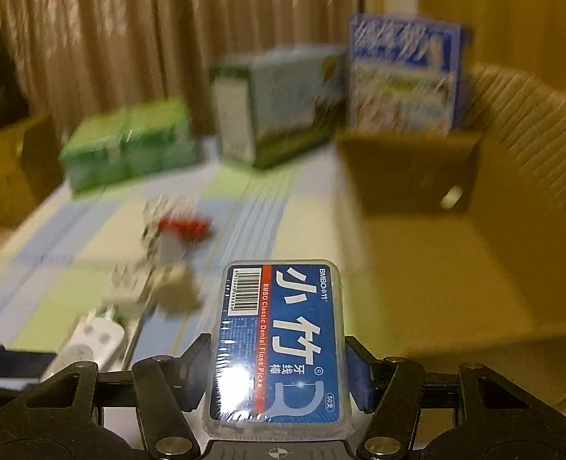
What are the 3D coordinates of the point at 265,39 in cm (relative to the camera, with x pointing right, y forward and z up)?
(-7.1, 138.2, 82.5)

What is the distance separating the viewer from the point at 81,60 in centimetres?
143.4

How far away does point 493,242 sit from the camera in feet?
1.367

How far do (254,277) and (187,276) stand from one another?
231 millimetres

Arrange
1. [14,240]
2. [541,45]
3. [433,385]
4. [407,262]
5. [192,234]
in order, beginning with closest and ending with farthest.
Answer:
[433,385] < [407,262] < [192,234] < [14,240] < [541,45]

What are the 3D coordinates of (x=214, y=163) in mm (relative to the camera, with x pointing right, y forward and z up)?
(-135, 693, 133)

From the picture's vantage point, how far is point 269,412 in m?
0.099

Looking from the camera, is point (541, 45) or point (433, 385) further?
point (541, 45)

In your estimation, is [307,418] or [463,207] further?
[463,207]

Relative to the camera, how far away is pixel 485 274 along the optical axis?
1.265 ft

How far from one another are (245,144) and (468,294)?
443mm

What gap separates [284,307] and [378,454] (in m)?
0.082

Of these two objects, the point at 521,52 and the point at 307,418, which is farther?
the point at 521,52

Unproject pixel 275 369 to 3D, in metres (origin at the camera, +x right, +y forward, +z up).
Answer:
(-0.002, 0.112, -0.046)

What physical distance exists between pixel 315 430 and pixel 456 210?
1.564ft

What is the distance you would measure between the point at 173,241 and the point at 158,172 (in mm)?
307

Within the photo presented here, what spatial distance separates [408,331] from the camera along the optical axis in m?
0.327

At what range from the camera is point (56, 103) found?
1567 millimetres

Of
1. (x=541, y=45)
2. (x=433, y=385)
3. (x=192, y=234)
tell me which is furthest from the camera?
(x=541, y=45)

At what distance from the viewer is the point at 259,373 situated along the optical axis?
0.111 meters

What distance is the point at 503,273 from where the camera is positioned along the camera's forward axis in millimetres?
384

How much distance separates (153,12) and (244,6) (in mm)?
406

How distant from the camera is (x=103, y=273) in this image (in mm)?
433
